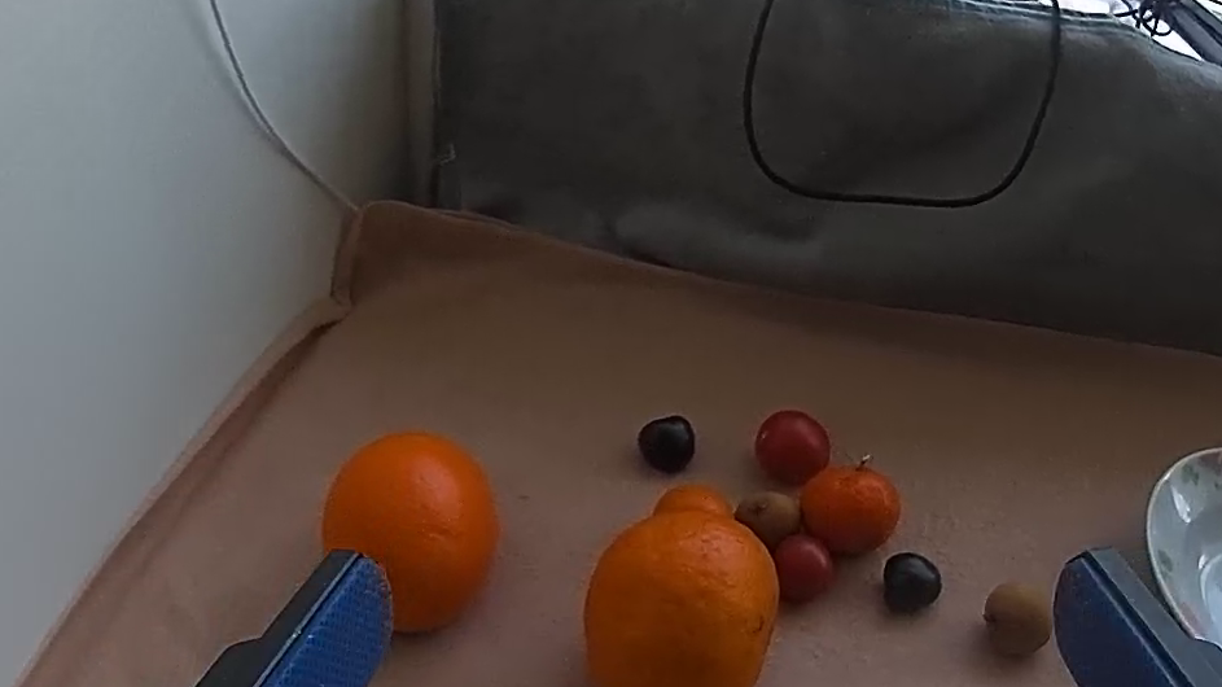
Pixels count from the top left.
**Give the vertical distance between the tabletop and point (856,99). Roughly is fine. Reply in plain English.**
Relative to the tabletop, the height of point (856,99) is 13 centimetres.

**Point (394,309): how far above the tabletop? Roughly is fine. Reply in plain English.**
Relative to the tabletop, the height of point (394,309) is 0 centimetres.

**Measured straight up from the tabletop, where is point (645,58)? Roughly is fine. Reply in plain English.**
Measured up from the tabletop, point (645,58) is at 13 centimetres.

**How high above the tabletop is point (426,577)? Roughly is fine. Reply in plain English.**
Relative to the tabletop, the height of point (426,577) is 3 centimetres.

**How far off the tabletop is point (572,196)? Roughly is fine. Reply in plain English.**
Point (572,196) is 4 centimetres above the tabletop.

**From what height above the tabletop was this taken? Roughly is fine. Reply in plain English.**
The camera is 25 centimetres above the tabletop.

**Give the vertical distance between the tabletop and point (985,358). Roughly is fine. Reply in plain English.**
Measured up from the tabletop, point (985,358) is at 0 centimetres.

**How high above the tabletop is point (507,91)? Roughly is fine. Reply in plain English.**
Measured up from the tabletop, point (507,91) is at 10 centimetres.

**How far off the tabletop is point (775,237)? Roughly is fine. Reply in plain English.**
Relative to the tabletop, the height of point (775,237) is 4 centimetres.

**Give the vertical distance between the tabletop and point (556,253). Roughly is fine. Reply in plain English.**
Measured up from the tabletop, point (556,253) is at 2 centimetres.

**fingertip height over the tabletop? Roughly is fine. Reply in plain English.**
The tool tip's height over the tabletop is 15 centimetres.

